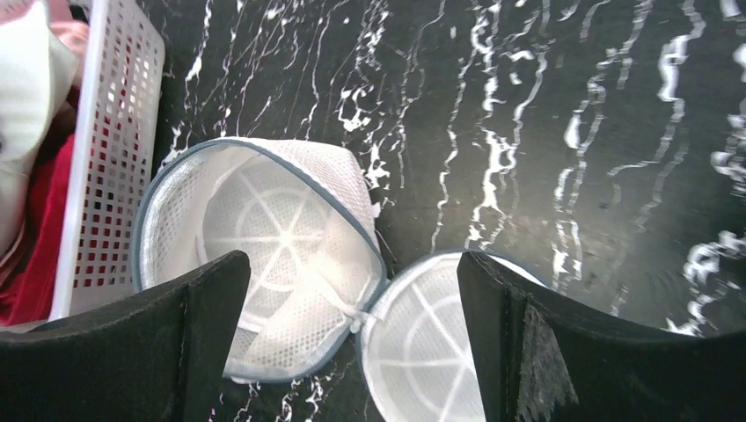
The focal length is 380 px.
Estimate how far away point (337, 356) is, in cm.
31.8
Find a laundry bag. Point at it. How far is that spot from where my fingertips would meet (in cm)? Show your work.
Where the fingertips would meet: pixel (352, 259), depth ≈ 14.9 cm
Laundry bag: pixel (267, 198), depth ≈ 33.7 cm
Forward = object depth - fingertip depth = 33.7 - 14.9 = 18.8 cm
Right of the fingertips ≈ -8.5 cm
Down from the fingertips ≈ -3.2 cm
Total distance = √(forward² + right² + down²) = √(18.8² + (-8.5)² + (-3.2)²) = 20.9 cm
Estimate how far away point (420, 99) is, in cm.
32.9
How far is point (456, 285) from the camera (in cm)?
28.8
